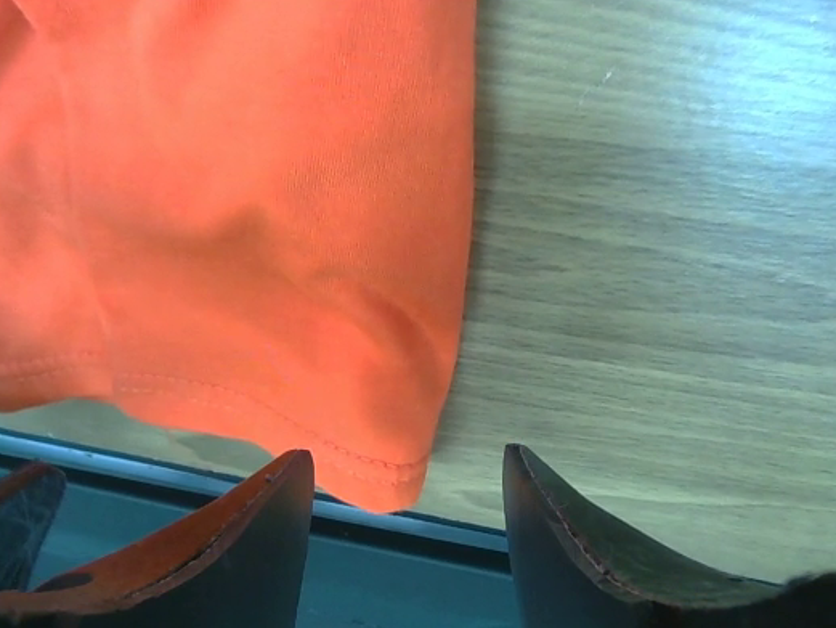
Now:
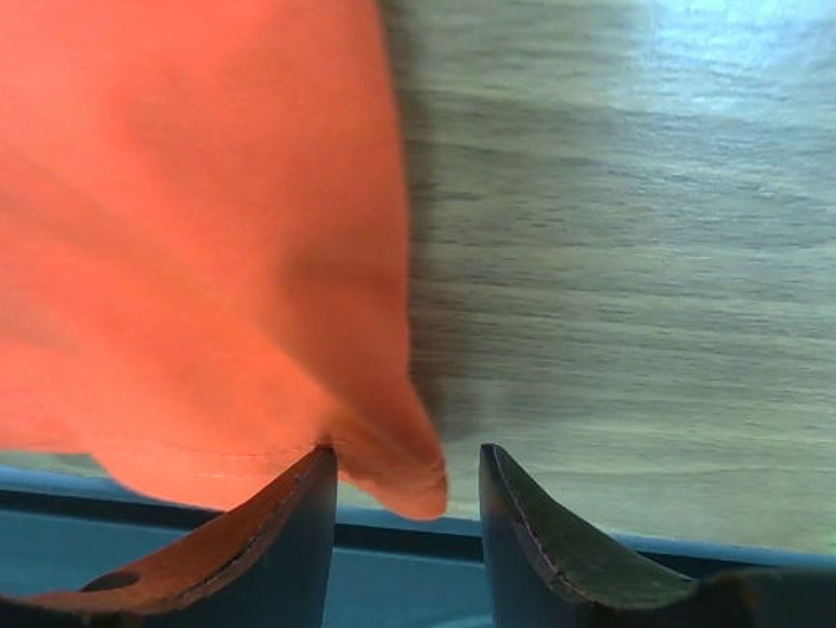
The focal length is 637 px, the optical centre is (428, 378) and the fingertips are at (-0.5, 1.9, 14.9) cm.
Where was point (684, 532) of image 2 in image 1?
[718, 562]
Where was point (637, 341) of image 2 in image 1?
[681, 387]
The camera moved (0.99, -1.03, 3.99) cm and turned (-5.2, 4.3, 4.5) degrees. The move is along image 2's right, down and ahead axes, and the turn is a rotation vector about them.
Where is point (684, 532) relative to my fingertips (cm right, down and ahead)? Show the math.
In image 1: (718, 562)
Lens distortion: small
Without the rotation = (718, 562) rotated by (5.2, -4.3, -4.5) degrees = (668, 476)
Shift in y = 476 − 532 = -56 px
Pixels from centre = 476 − 378 = 98 px
Depth = (focal length × move down − pixels from centre × move ahead) ÷ shift = (637 × (-1.03) − 98 × 3.99) ÷ (-56) = (-656.11 − 391.02) ÷ (-56) = -1047.13 ÷ (-56) = 18.7 cm
Right of the camera = (x − centre x) × depth ÷ focal length = (684 − 428) × 18.7 ÷ 637 = 7.5 cm
Down from the camera = (y − centre y) × depth ÷ focal length = (532 − 378) × 18.7 ÷ 637 = 4.5 cm
From the fingertips = (right, down, depth) − fingertips = (7.5, 4.5, 18.7) − (-0.5, 1.9, 14.9) = (8.0, 2.6, 3.8) cm
Between the fingers? no
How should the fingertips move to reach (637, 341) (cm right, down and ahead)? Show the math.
In image 1: (681, 387)
Lens distortion: small
Without the rotation = (681, 387) rotated by (5.2, -4.3, -4.5) degrees = (626, 312)
Shift in y = 312 − 341 = -29 px
Pixels from centre = 312 − 378 = -66 px
Depth = (focal length × move down − pixels from centre × move ahead) ÷ shift = (637 × (-1.03) − (-66) × 3.99) ÷ (-29) = (-656.11 − (-263.34)) ÷ (-29) = -392.77 ÷ (-29) = 13.5 cm
Right of the camera = (x − centre x) × depth ÷ focal length = (637 − 428) × 13.5 ÷ 637 = 4.4 cm
Down from the camera = (y − centre y) × depth ÷ focal length = (341 − 378) × 13.5 ÷ 637 = -0.8 cm
From the fingertips = (right, down, depth) − fingertips = (4.4, -0.8, 13.5) − (-0.5, 1.9, 14.9) = (4.9, -2.7, -1.4) cm
Between the fingers? no
